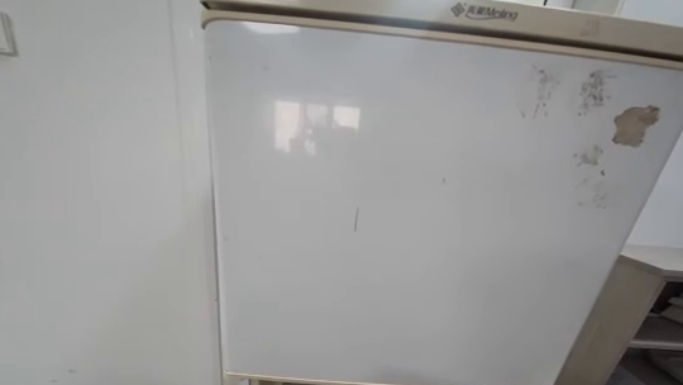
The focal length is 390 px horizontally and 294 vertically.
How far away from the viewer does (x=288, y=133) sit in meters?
1.363

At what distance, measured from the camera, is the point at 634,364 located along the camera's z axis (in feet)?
3.341

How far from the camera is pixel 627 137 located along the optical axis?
17.79 inches

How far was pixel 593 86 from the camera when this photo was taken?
1.455 feet

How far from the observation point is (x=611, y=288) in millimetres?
822

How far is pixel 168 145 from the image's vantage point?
3.489 feet
